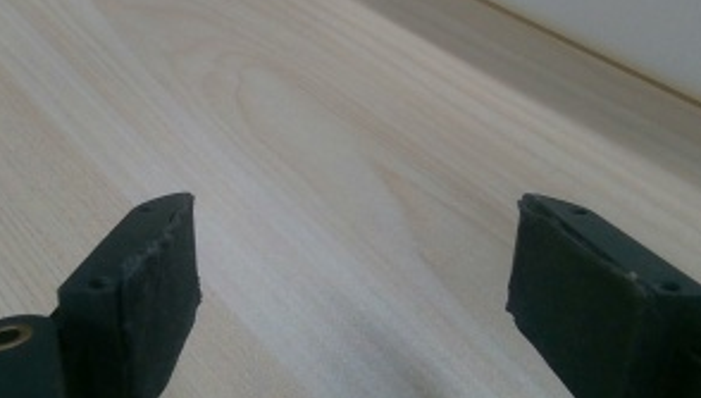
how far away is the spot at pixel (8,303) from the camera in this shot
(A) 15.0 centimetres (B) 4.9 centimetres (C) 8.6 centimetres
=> A
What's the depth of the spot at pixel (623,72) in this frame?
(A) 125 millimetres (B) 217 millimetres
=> B
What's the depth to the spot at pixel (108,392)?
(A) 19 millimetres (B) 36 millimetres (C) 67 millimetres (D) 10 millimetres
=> C
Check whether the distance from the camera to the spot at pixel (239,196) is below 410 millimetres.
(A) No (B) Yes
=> B
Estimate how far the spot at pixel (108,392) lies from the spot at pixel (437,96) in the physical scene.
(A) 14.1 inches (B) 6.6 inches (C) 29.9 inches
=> B
